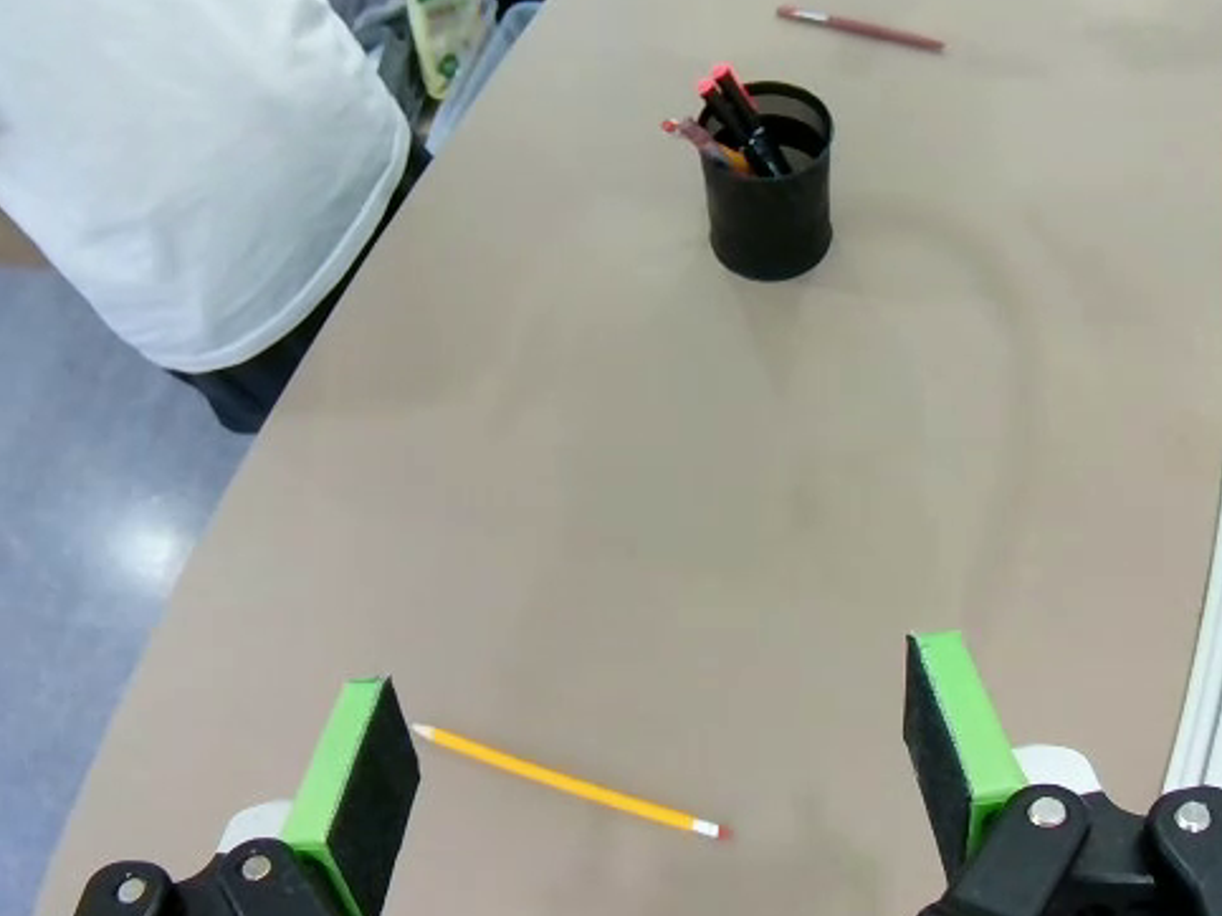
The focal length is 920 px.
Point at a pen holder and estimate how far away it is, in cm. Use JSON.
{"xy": [770, 221], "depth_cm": 54.2}
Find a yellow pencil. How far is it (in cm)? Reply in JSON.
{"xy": [449, 740], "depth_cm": 48.0}
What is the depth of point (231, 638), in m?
0.534
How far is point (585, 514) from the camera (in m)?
0.537
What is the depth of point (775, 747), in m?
0.459
